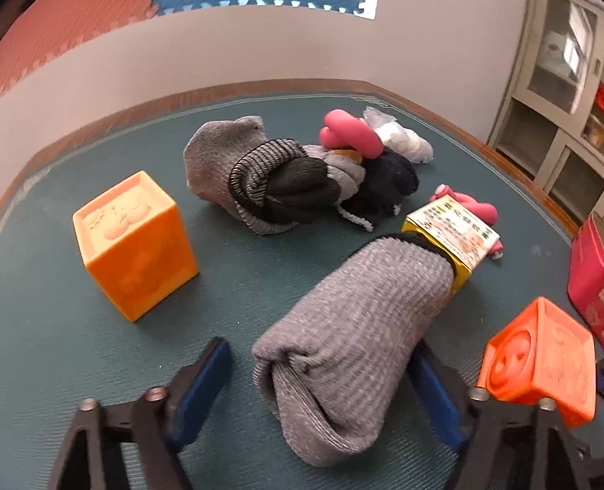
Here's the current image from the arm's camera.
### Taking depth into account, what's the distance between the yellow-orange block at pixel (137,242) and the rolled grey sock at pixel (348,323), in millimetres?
105 millimetres

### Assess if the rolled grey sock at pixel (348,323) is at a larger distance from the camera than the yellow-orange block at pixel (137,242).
no

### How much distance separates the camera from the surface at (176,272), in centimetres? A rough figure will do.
14 centimetres

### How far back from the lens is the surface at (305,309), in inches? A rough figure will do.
3 inches

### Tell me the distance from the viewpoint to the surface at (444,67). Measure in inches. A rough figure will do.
29 inches

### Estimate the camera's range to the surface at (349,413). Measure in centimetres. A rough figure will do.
7 centimetres

